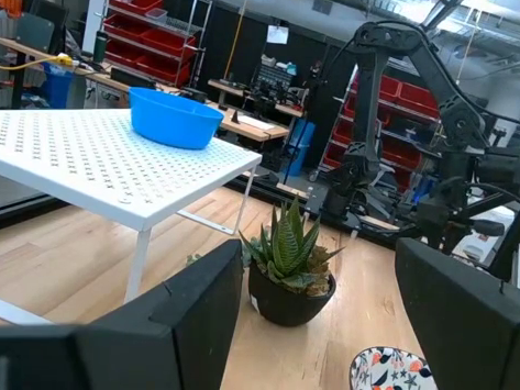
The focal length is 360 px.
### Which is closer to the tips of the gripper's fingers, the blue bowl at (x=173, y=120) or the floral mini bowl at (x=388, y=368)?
floral mini bowl

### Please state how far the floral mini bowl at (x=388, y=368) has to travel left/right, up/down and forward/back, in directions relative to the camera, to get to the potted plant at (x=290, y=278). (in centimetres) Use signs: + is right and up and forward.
(-9.0, +7.5, +3.7)

